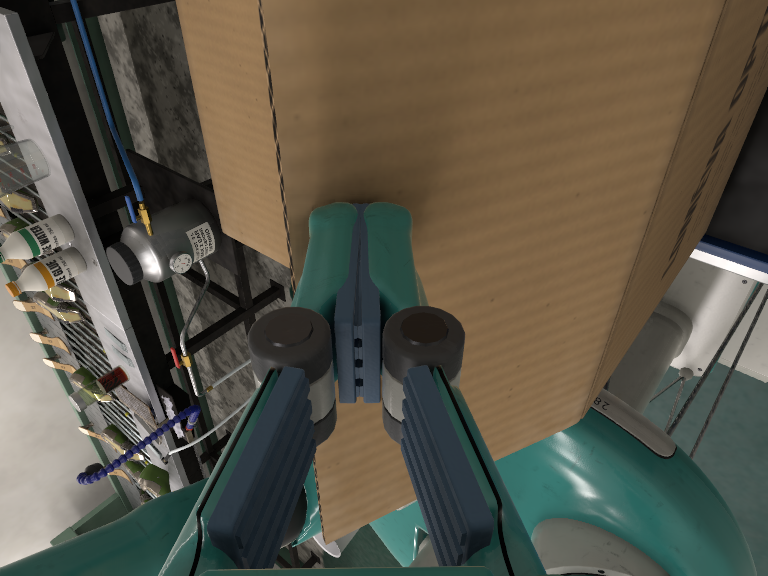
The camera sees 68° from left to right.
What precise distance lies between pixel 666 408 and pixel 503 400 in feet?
5.05

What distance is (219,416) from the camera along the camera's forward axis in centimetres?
398.8

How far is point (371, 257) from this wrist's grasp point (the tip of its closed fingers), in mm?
17

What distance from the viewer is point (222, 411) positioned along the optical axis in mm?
3896

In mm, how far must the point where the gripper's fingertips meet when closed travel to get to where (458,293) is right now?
53

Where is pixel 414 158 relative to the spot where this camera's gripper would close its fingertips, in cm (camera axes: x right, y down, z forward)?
(1.3, -2.9, 0.6)

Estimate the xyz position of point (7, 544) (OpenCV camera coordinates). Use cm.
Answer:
(-210.7, 143.5, 316.4)

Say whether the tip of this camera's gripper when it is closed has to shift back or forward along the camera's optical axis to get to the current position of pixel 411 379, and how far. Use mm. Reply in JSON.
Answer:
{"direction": "back", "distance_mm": 42}

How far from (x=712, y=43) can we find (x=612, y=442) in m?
0.41

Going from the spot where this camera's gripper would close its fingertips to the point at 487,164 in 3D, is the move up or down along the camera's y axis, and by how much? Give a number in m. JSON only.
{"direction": "up", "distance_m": 0.031}

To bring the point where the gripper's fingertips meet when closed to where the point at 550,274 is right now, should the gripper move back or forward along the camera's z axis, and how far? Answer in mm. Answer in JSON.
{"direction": "forward", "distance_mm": 61}

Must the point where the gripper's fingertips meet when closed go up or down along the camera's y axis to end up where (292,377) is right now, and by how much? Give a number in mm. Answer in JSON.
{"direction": "down", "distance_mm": 18}

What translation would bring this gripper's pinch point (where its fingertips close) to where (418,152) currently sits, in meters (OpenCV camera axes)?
(0.014, -0.031, 0.006)

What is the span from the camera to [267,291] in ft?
8.37

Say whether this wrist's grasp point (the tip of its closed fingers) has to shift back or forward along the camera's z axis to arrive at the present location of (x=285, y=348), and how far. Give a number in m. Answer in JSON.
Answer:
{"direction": "back", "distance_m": 0.039}

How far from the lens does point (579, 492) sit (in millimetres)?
532

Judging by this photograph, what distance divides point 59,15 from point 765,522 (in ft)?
7.51

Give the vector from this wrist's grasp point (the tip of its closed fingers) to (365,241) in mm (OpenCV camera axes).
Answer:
(1, -7, -10)

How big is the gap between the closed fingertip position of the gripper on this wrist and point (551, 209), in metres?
0.07

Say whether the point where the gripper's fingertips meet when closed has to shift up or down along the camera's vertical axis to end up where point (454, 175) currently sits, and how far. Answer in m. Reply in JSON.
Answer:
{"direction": "up", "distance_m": 0.027}
